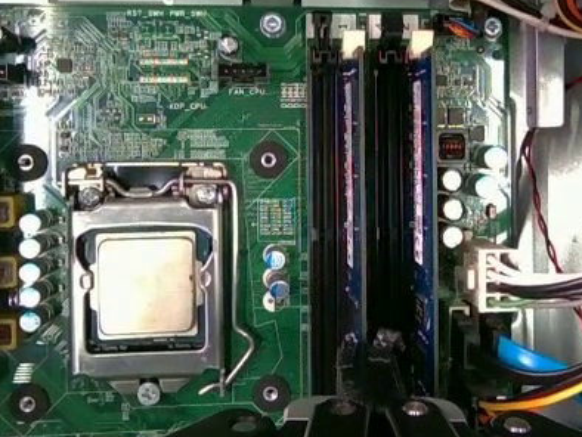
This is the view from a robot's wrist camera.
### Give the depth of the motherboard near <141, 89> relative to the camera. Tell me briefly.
7.3 in, roughly.

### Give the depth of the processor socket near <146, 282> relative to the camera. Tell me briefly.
7.1 in, roughly.

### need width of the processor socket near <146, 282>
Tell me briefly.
About 1.2 in.

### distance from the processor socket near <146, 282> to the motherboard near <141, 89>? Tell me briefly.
approx 2.4 in

